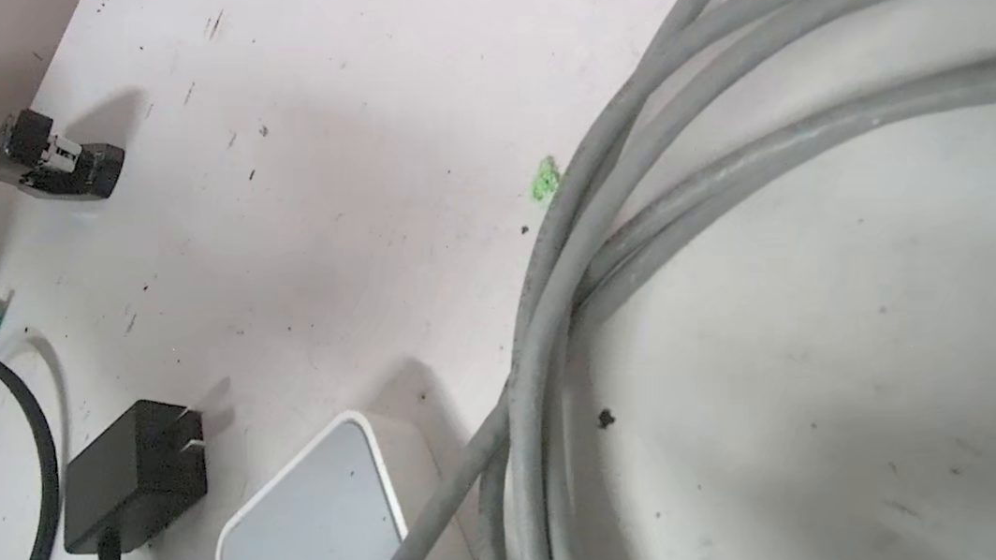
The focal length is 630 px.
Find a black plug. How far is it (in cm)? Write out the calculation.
Pixel: (134, 485)
Opposite edges: (89, 444), (171, 521)
Apparent size = sqrt((171 - 89)^2 + (521 - 444)^2) = 112 px
Physical size: about 4.1 cm
Depth = focal length * physical size / apparent size = 630 * 4.1 / 112 = 23.1 cm
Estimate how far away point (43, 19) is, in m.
0.517
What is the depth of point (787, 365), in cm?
13.7
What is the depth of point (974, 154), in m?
0.128
